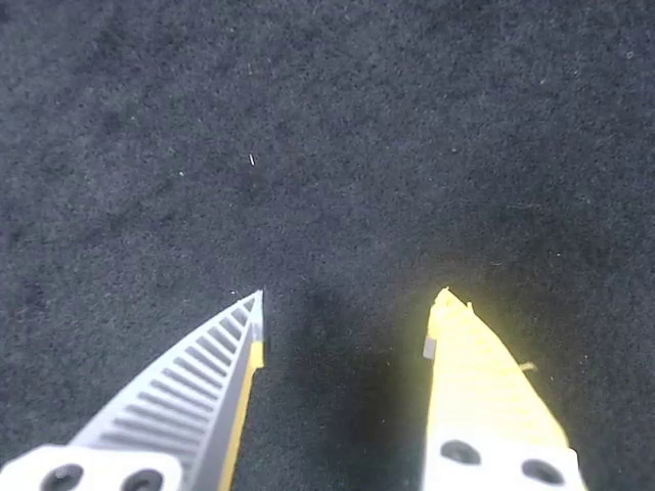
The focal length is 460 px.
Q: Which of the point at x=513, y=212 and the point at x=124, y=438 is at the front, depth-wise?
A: The point at x=124, y=438.
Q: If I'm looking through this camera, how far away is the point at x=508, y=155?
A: 15.2 cm.
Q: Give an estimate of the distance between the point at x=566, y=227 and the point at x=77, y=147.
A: 15.7 cm.
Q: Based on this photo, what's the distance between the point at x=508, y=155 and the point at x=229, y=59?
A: 9.3 cm.
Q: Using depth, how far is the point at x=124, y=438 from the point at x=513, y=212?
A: 13.0 cm.
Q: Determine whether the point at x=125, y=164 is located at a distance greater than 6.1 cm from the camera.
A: Yes.
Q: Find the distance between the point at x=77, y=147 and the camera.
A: 13.9 cm.
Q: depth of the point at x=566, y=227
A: 15.6 cm.
